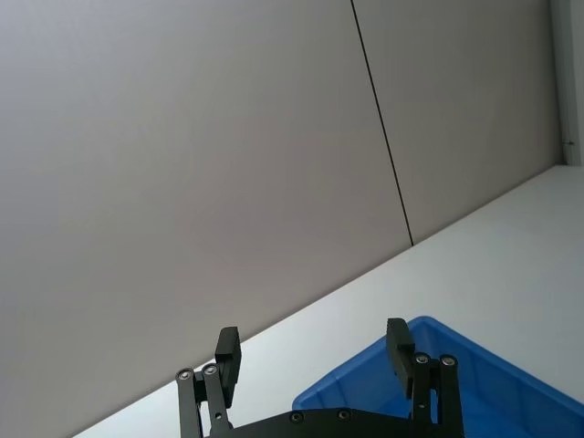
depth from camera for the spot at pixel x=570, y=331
15.7in
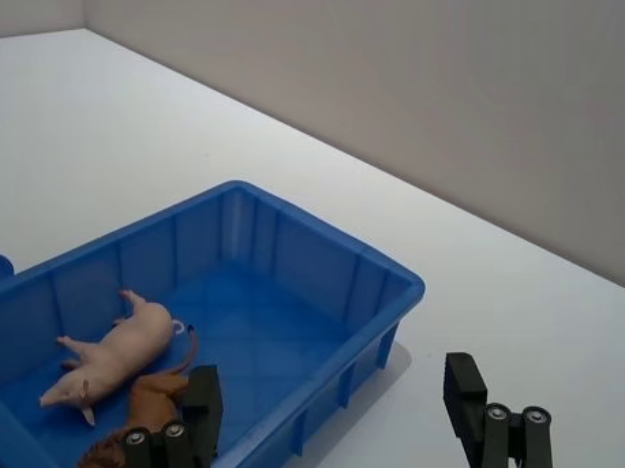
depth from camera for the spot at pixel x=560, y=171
20.4in
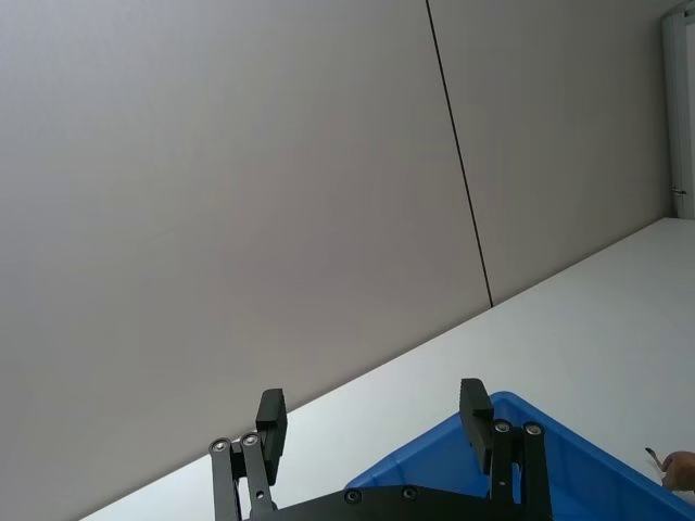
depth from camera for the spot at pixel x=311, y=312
22.9in
